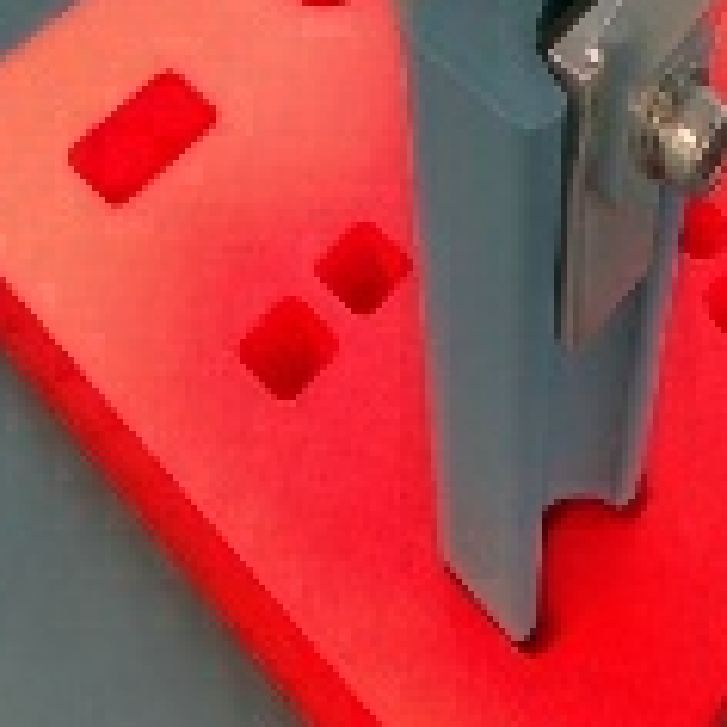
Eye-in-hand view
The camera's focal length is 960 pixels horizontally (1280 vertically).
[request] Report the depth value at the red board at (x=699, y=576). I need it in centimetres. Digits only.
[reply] 18.8
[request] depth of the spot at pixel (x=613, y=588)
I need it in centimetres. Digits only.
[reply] 18.9
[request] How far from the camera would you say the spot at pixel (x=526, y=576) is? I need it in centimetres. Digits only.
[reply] 17.2
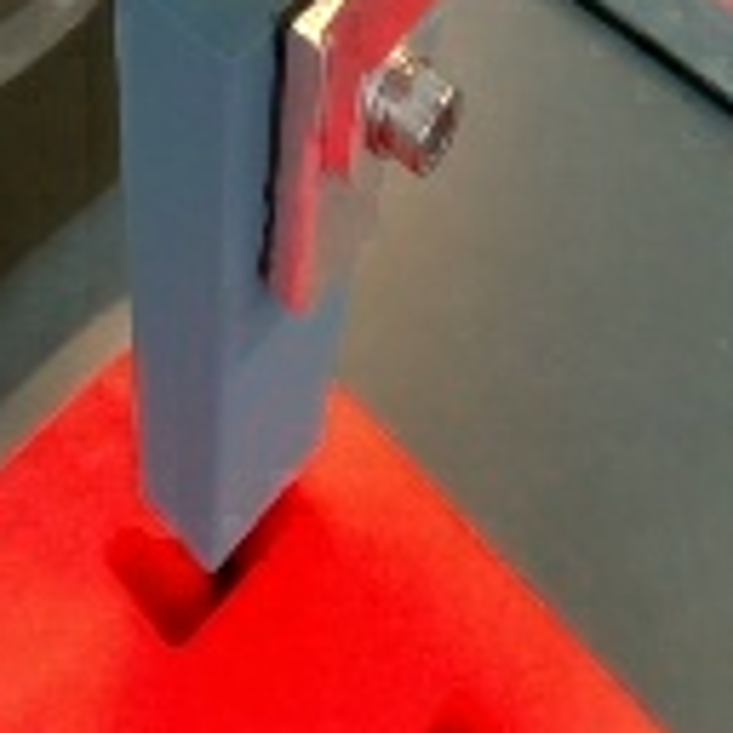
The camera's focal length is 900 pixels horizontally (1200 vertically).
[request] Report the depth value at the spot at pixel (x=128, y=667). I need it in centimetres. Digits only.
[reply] 18.7
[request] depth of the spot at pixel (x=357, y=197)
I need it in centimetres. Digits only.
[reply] 14.3
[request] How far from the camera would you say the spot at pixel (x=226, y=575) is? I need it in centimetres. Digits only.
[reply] 22.7
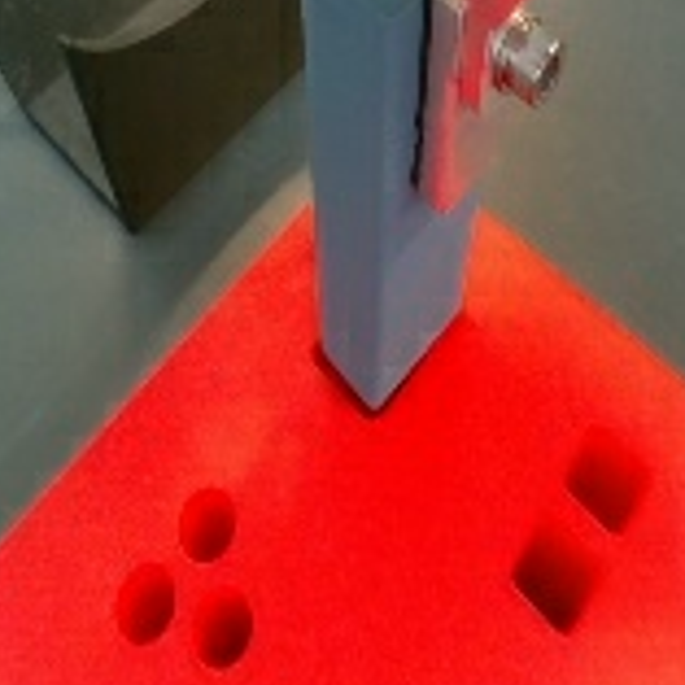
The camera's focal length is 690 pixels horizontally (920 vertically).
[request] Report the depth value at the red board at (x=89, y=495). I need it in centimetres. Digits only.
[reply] 18.7
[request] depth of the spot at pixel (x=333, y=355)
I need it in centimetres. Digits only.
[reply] 19.2
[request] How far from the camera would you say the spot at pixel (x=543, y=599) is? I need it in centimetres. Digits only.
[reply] 20.1
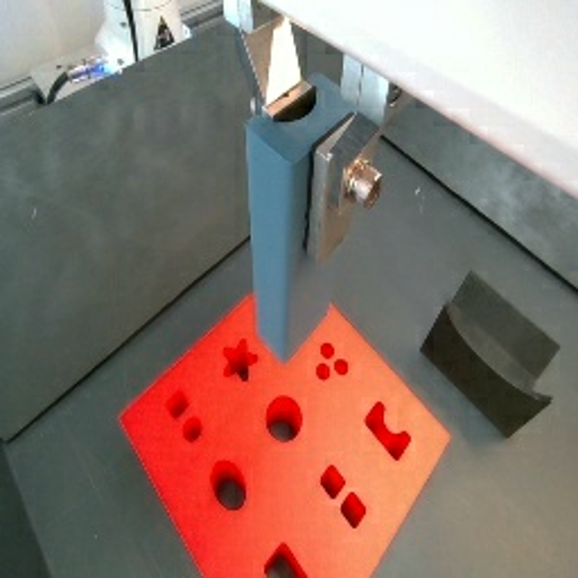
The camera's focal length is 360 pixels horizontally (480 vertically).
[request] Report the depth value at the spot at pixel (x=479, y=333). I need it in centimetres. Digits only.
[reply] 45.5
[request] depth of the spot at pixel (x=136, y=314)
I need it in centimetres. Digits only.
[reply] 42.4
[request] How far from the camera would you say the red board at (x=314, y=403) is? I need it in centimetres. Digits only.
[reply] 35.3
